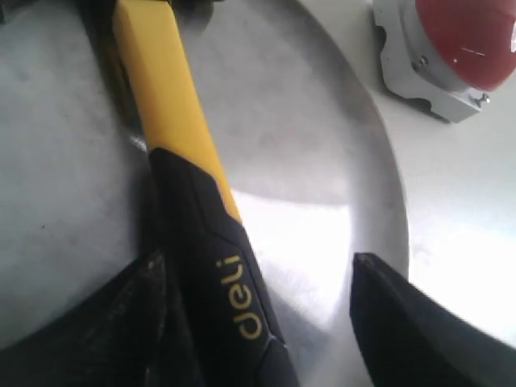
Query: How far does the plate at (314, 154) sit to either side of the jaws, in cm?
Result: About 2.9 cm to the right, I think.
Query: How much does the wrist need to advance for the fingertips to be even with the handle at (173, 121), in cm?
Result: Still 4.1 cm.
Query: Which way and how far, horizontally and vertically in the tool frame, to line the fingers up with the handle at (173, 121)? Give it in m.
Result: Go 0.032 m to the left and 0.040 m up.
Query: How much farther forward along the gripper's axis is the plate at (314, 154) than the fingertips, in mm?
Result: 99 mm along the approach axis.
